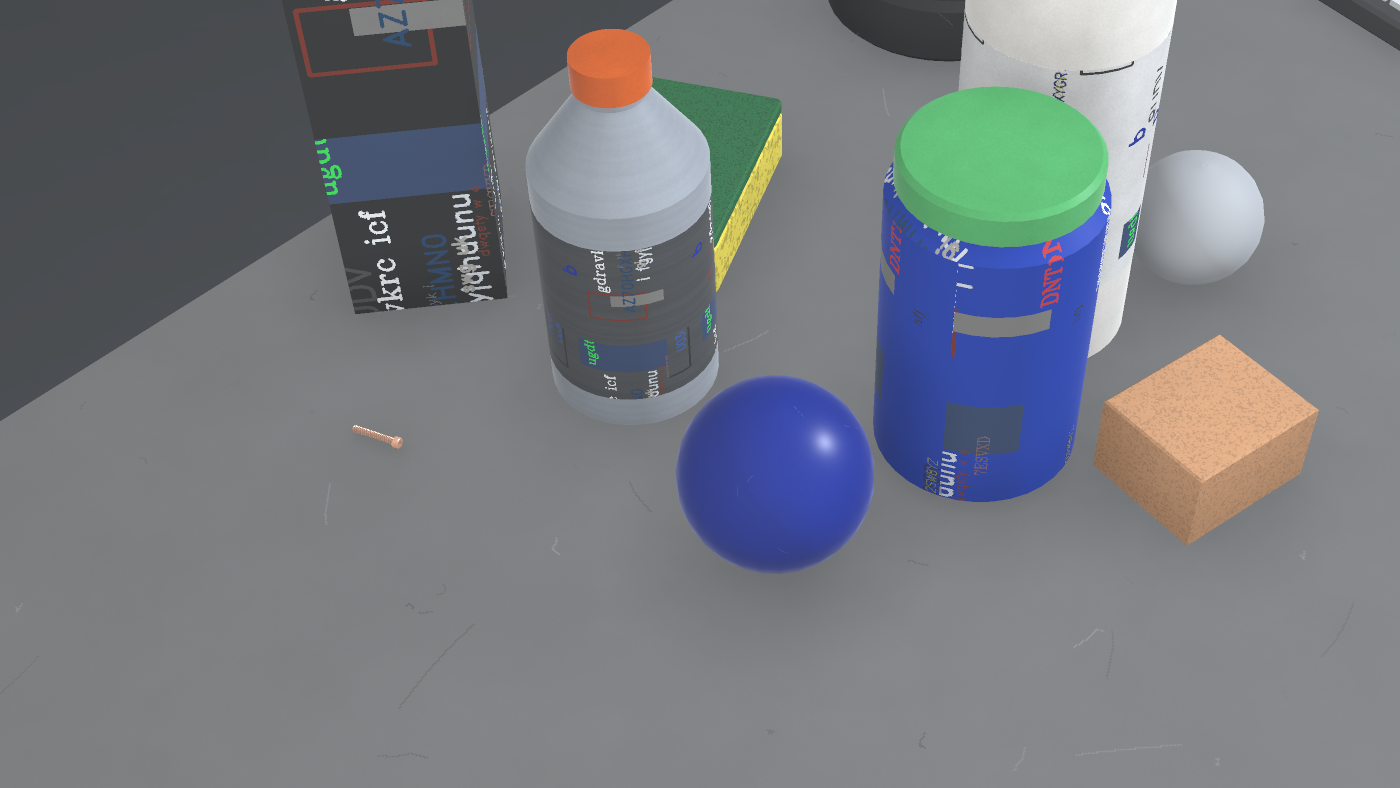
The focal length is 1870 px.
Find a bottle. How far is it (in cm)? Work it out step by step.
Position in the image: (624, 239)
Edges: (534, 231), (712, 222)
Size in the image = √((712 − 534)² + (231 − 222)²) = 178 px
True size ≈ 6.7 cm
Distance = focal length × true size / size in the image = 1870 × 6.7 / 178 = 70.4 cm
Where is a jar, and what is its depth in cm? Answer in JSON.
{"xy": [988, 290], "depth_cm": 63.6}
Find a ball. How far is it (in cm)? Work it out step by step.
Position in the image: (1198, 217)
Edges: (1190, 284), (1213, 152)
Size in the image = √((1213 − 1190)² + (284 − 152)²) = 134 px
True size ≈ 5.5 cm
Distance = focal length × true size / size in the image = 1870 × 5.5 / 134 = 76.8 cm
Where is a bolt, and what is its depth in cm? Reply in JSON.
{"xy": [379, 436], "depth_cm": 75.4}
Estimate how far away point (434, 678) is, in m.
0.674
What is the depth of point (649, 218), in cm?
68.2
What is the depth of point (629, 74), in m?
0.659
